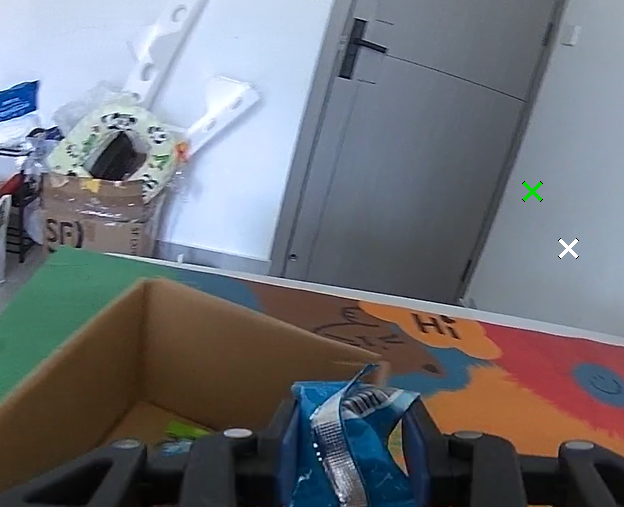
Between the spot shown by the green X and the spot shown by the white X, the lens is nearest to the spot shown by the white X.
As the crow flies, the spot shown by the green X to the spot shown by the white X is 0.366 metres.
